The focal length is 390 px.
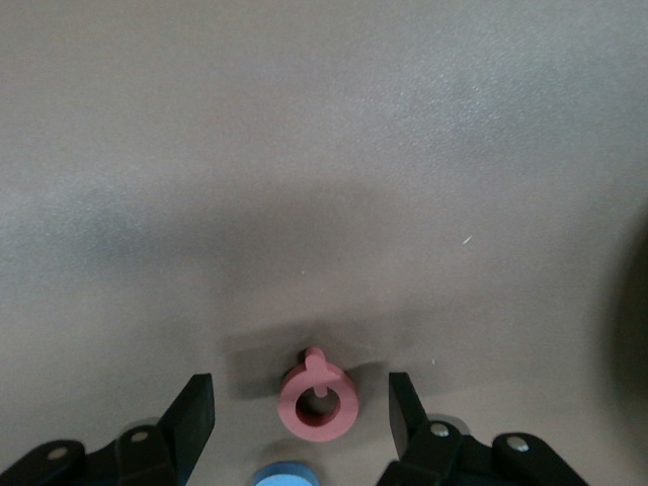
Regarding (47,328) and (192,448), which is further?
(47,328)

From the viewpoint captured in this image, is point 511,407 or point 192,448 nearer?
point 192,448

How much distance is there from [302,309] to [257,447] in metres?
0.067

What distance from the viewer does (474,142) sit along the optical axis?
0.485ft

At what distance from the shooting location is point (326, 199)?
0.152 metres

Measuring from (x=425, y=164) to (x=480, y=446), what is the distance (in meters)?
0.096

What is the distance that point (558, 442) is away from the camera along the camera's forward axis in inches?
6.66

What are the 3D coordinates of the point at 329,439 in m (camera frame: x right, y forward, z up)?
(0.001, 0.163, -0.081)

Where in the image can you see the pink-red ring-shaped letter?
(319,404)

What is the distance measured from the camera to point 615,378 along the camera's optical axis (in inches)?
6.40

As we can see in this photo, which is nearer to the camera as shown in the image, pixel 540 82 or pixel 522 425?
pixel 540 82

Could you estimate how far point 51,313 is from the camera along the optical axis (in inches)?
6.27

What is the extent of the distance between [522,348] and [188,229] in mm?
145

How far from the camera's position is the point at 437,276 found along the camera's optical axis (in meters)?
0.157

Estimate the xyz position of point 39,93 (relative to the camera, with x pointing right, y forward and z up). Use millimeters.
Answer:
(-107, 145, 56)

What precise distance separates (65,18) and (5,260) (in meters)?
0.096

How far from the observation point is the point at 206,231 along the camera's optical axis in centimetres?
15.4

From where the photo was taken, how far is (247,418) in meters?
0.168
